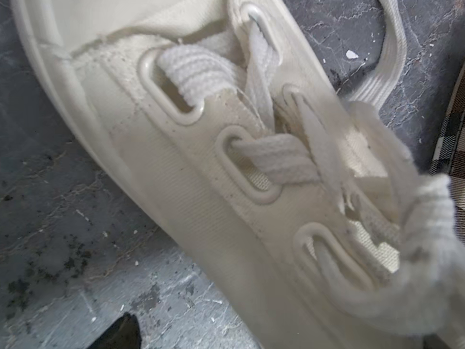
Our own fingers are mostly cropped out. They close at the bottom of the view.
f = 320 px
Query: how far to strafe and how far to raise or lower to aim at the shoe at (184, 79)
[centimeters] Leave out the unit. Positive means right and up.
Result: (-2.8, +6.1)
Query: Forward gap along the gripper's pointing direction between gripper tips and the shoe at (184, 79) in centimeters? Leave out the unit.
Result: 4.3
